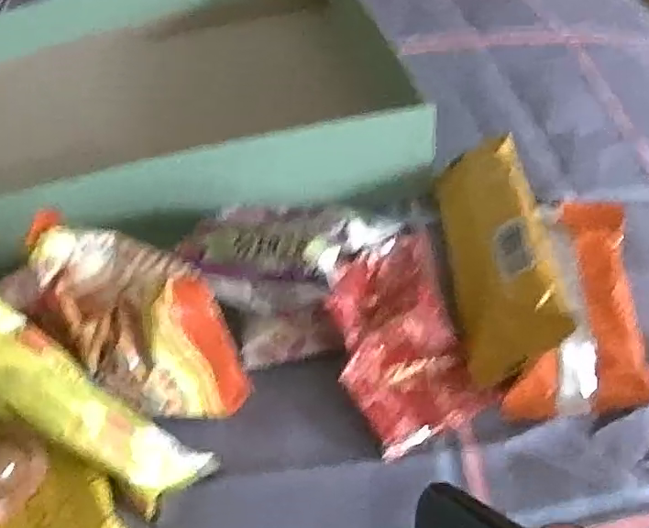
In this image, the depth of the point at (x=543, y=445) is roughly 25.6 cm.
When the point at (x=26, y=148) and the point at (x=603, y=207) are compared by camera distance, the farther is the point at (x=26, y=148).
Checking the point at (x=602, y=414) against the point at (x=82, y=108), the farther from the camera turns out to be the point at (x=82, y=108).
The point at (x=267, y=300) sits 24.9 cm from the camera.
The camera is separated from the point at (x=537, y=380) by 26.4 cm.
